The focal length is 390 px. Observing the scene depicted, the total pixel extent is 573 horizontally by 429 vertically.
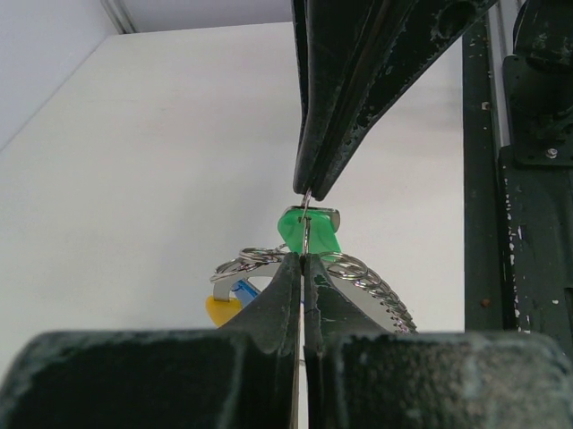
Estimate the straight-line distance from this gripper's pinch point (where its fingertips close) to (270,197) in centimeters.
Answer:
30.9

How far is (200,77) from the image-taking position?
65.2cm

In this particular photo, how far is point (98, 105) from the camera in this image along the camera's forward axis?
0.67 metres

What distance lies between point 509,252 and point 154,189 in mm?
417

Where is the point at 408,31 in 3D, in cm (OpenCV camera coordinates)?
(3.1, -4.6, 9.5)

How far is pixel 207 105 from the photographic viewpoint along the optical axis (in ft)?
1.96

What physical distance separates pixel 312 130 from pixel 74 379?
0.10m

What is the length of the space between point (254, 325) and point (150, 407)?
0.169 ft

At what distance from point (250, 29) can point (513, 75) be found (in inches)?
18.25

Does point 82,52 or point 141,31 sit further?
point 141,31

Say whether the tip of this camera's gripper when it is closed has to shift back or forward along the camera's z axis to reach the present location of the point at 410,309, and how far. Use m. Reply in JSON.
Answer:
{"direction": "forward", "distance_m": 0.187}

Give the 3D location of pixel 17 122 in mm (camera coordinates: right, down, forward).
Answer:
(-451, -154, 671)

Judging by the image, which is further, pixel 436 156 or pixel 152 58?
pixel 152 58

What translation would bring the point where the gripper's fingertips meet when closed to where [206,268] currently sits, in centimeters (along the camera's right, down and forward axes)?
(-9.1, 3.9, 26.5)

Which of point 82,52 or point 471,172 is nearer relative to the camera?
point 471,172

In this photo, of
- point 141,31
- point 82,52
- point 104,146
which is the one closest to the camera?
point 104,146

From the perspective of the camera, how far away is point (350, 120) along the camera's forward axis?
0.380 ft

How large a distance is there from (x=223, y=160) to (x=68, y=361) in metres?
0.49

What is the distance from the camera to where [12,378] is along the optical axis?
1.29 inches

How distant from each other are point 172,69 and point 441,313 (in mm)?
599

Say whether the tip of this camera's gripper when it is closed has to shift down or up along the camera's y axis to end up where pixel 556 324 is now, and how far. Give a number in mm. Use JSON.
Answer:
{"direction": "down", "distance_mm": 71}

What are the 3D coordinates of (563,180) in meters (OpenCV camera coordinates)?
(0.281, -0.034, 0.373)

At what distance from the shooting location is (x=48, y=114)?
685 mm

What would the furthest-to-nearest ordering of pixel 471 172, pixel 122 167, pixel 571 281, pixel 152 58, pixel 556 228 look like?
pixel 152 58 > pixel 122 167 > pixel 471 172 > pixel 556 228 > pixel 571 281

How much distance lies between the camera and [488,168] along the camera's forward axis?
1.382 feet

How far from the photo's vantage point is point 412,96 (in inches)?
19.96

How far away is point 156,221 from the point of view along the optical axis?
0.47 metres
